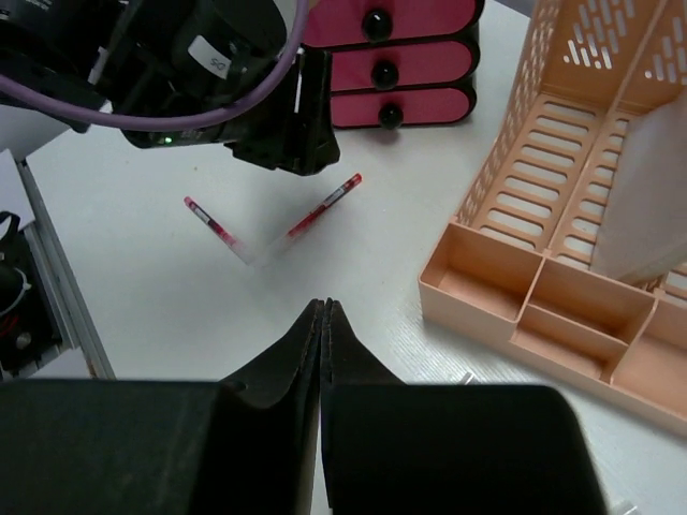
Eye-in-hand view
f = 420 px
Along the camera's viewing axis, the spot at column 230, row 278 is 19.2 in out.
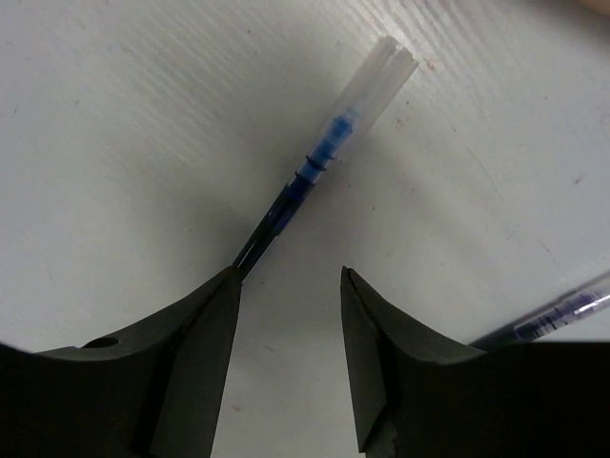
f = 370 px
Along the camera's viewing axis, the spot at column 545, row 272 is 6.6 in out.
